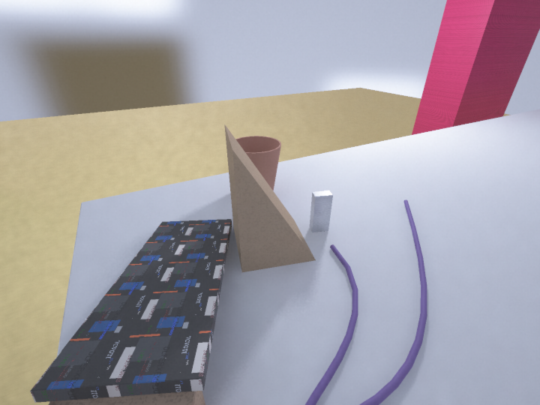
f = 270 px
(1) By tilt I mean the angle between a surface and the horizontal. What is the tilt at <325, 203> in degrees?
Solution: 90°
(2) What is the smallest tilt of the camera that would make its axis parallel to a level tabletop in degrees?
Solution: 31°
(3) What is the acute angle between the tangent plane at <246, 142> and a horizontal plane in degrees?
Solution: 81°
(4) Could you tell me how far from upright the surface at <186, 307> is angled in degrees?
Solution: 79°
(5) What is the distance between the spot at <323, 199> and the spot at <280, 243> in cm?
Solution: 10 centimeters
